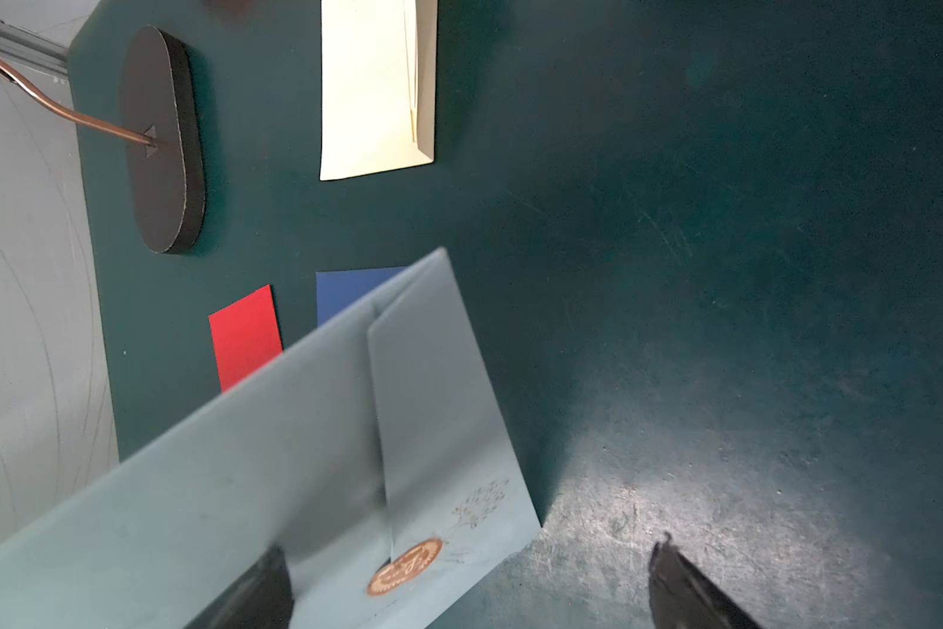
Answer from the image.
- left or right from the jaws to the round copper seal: Left.
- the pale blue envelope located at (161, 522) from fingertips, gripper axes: 5.6cm to the left, then 2.9cm up, then 1.1cm back.
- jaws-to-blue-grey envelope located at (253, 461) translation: 4.1cm to the left, then 3.6cm up, then 0.4cm back.
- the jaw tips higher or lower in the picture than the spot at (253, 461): Lower.
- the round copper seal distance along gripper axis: 4.0cm.
